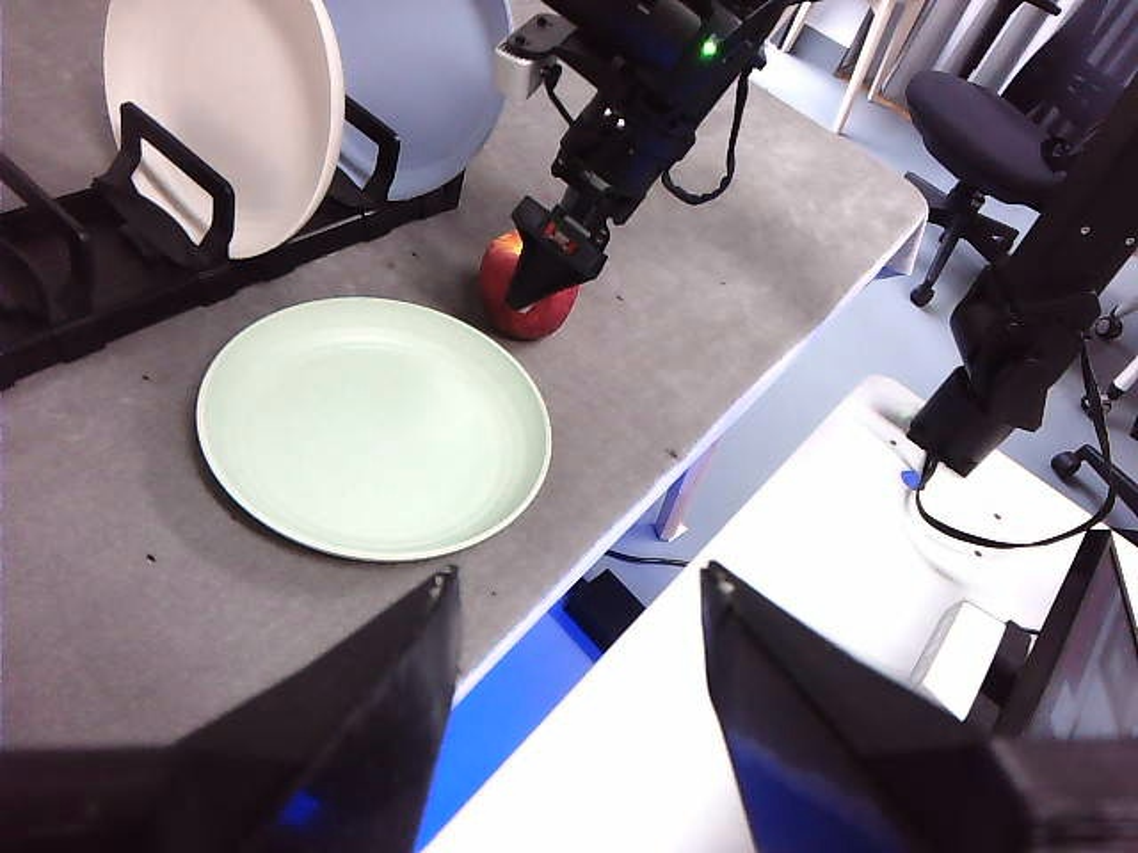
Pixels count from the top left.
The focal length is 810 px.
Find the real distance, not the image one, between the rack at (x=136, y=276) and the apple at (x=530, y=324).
Between the rack at (x=136, y=276) and the apple at (x=530, y=324), the distance is 251 millimeters.

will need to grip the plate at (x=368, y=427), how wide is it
Side to side, the width of the plate at (x=368, y=427) is about 200 millimeters.

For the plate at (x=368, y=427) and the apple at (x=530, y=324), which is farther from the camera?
Of the pair the plate at (x=368, y=427) and the apple at (x=530, y=324), the one farther out is the apple.

